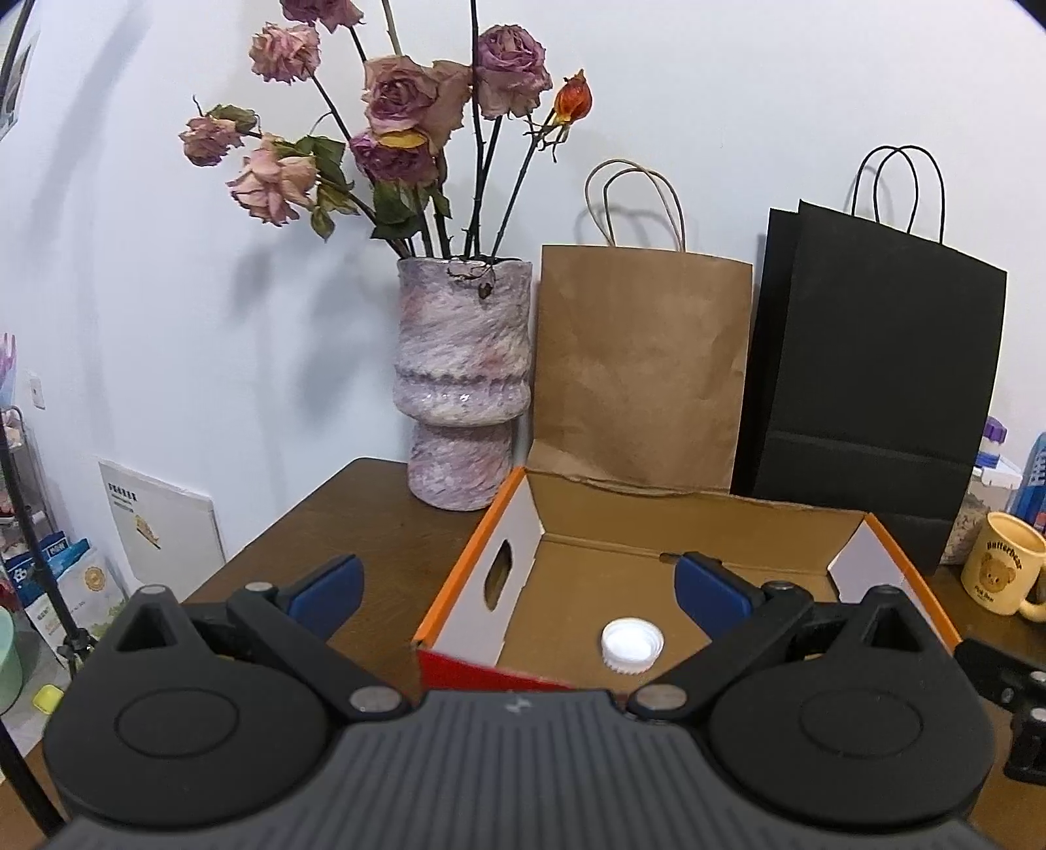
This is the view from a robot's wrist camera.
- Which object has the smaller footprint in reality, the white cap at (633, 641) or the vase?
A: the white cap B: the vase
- A
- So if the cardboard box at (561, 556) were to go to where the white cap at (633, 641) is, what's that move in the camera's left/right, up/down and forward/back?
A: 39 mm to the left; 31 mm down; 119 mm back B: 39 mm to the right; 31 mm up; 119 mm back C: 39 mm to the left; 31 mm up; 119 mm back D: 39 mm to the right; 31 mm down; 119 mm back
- D
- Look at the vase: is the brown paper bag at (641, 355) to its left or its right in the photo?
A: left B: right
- B
